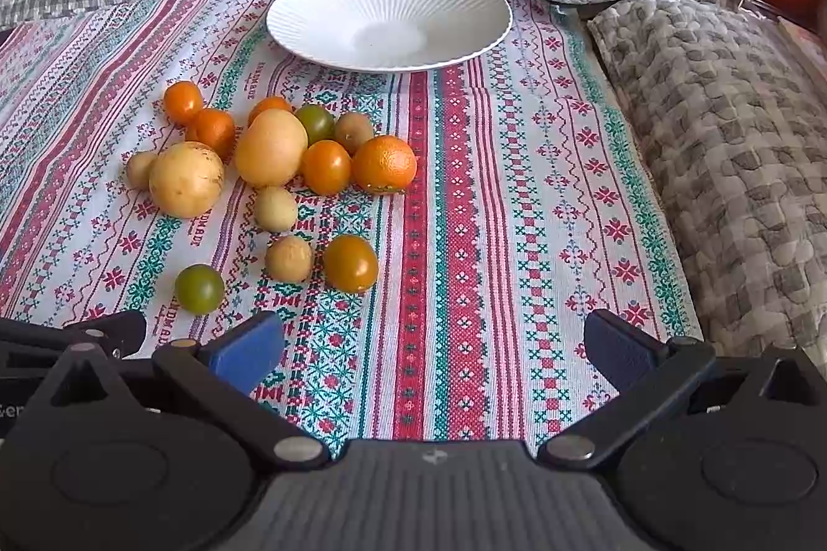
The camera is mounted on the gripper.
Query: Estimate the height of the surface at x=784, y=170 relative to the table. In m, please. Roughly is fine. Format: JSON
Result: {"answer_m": 0.06}
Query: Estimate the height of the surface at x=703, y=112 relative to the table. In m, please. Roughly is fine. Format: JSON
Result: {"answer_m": 0.04}
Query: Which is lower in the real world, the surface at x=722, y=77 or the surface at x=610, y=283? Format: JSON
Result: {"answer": "surface at x=610, y=283"}
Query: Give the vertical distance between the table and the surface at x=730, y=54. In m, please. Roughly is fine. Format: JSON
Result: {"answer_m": 0.06}
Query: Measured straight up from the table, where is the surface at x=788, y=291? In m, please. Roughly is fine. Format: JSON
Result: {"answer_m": 0.05}
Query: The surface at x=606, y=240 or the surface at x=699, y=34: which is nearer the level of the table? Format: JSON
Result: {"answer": "surface at x=606, y=240"}
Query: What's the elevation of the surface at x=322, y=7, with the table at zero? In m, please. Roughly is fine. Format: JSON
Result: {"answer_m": 0.02}
